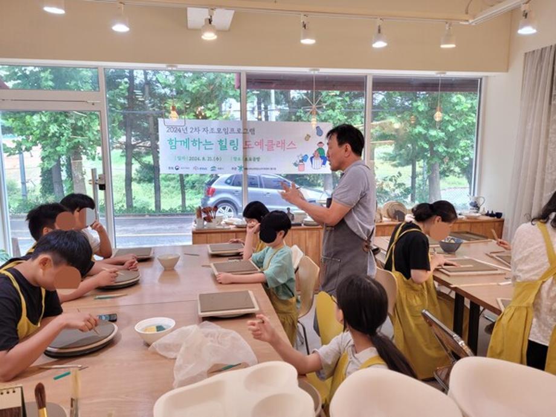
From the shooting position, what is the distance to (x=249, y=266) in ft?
7.13

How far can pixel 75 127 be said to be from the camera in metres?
3.77

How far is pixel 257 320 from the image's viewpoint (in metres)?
1.16

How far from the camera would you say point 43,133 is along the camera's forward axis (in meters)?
3.72

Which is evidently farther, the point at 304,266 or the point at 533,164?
the point at 533,164

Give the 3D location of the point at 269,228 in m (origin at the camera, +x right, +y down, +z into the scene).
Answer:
(-0.05, 0.11, 2.13)

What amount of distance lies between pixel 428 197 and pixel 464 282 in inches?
104

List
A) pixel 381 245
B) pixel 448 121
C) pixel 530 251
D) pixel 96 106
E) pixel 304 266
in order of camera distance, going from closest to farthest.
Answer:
pixel 530 251, pixel 304 266, pixel 381 245, pixel 96 106, pixel 448 121

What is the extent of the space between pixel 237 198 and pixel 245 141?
0.62 m

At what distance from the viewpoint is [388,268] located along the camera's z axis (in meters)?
2.39

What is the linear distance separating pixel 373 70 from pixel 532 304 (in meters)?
3.11

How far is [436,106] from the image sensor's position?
4.42 m

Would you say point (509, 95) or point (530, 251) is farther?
point (509, 95)

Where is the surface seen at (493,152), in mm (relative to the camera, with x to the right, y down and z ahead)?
(2439, -633, 4426)

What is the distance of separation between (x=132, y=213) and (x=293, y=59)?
2.26 m

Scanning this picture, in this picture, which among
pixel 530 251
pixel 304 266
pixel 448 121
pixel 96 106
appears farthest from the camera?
pixel 448 121

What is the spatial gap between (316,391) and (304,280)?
139 centimetres

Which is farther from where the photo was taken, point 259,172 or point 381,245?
point 259,172

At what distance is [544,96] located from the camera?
3.66m

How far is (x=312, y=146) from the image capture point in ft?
13.9

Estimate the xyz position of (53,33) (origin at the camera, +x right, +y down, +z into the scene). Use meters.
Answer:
(-1.96, -1.53, 3.41)

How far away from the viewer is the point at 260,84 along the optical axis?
4.08 metres

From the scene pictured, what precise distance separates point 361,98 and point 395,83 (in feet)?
1.39
